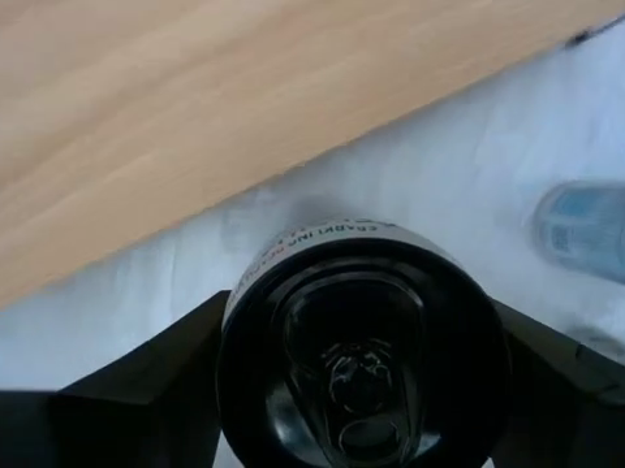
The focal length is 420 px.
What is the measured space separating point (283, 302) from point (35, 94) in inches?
7.55

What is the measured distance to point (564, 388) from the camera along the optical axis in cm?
6.1

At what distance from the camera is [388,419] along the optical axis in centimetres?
7.8

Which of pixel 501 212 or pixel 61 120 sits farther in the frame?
pixel 501 212

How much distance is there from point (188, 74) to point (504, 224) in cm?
19.6

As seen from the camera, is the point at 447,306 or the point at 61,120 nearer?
the point at 447,306

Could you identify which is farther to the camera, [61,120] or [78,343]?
[78,343]

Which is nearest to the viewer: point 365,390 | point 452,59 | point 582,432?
point 582,432

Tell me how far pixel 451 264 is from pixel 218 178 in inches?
5.68

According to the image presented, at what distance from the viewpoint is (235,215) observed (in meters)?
0.249

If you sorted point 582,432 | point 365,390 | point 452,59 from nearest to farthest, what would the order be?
point 582,432
point 365,390
point 452,59

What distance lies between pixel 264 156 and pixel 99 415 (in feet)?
0.568

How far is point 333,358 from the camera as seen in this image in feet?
0.256

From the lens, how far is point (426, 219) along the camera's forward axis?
254 mm

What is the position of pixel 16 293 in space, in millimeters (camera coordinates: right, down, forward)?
(-154, 31, 207)

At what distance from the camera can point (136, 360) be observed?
66 millimetres

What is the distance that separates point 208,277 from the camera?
0.252m

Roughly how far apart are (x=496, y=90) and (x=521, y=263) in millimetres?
103

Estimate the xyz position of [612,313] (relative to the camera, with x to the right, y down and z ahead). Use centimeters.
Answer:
(18.4, 4.9, 26.8)

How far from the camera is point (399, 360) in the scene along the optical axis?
0.078 m

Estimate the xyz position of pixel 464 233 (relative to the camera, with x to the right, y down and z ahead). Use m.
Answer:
(0.090, 0.000, 0.256)

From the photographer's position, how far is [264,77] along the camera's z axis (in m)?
0.198

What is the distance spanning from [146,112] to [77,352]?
0.160m
